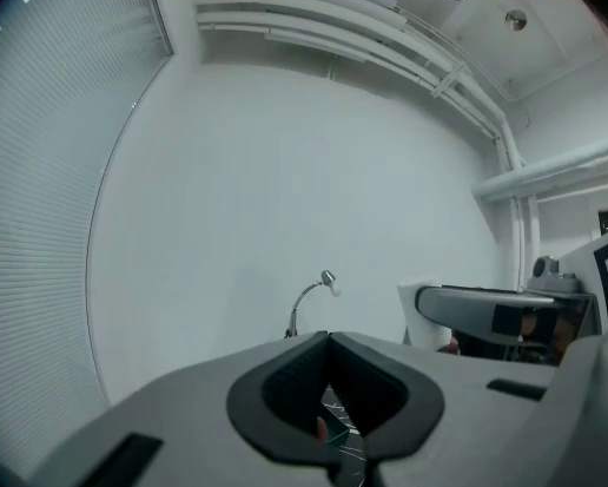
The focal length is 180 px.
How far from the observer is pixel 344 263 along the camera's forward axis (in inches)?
41.87

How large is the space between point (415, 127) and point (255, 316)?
78.67 inches

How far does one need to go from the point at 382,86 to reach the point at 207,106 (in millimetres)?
1534

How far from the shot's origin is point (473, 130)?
1.48 meters

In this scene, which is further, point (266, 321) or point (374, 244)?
point (374, 244)

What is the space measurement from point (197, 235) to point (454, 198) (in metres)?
2.03

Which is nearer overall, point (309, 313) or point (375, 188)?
point (309, 313)

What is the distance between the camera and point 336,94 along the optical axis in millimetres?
1190

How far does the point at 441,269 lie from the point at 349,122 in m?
1.37

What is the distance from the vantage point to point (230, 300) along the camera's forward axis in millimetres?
962

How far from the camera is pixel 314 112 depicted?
114.1 centimetres

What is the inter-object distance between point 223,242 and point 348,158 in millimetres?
965

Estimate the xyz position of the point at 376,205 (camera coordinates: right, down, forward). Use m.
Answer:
(0.489, -0.262, 1.133)

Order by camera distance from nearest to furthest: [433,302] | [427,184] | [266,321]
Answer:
[433,302], [266,321], [427,184]

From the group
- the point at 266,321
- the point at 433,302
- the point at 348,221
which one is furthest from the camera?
the point at 348,221

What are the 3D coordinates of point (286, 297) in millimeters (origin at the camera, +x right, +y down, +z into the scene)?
(-102, 312, 1003)

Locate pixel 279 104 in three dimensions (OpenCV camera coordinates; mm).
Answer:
(-200, -1003, 1109)

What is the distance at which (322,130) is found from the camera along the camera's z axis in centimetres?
113.4

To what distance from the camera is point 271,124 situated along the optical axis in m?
1.08

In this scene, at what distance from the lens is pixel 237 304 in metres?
0.96

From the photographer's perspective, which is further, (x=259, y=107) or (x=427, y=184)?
(x=427, y=184)

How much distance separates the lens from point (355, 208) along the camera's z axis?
110.9cm

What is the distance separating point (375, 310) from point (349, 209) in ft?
2.26
